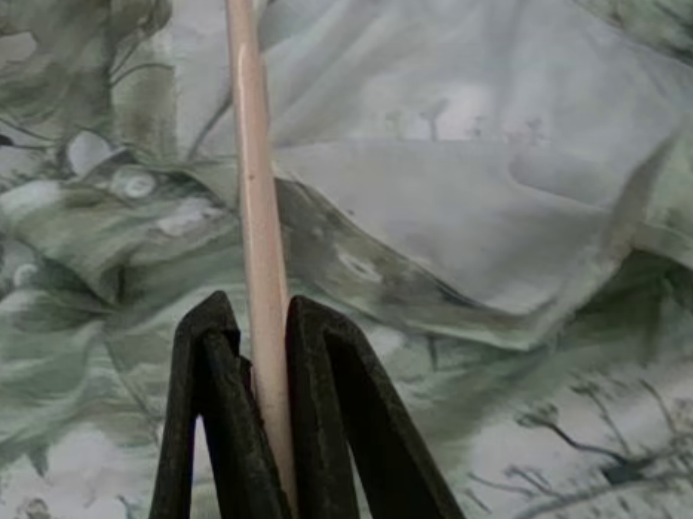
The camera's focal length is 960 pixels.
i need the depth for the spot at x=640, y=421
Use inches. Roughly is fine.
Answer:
10in.
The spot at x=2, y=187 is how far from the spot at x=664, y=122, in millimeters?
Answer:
252mm.
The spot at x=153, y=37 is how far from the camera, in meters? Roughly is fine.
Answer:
0.39m.
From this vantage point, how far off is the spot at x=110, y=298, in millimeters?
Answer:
328mm.
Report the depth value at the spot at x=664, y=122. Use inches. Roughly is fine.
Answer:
12in.
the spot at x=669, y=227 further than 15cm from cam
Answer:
Yes.
